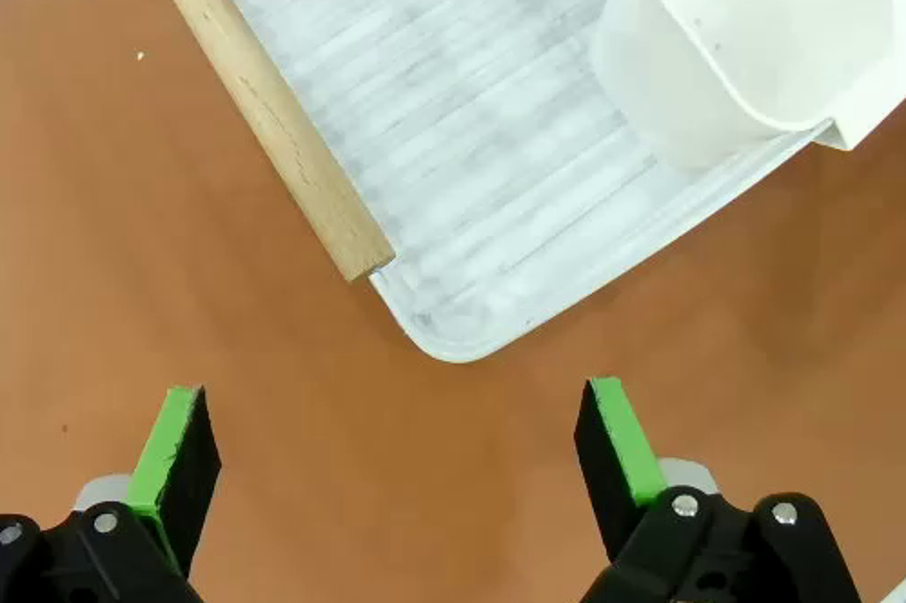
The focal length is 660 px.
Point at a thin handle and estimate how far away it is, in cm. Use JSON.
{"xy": [293, 144], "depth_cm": 16.5}
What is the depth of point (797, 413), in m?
0.262
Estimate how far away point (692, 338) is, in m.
0.275
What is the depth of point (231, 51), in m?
0.171
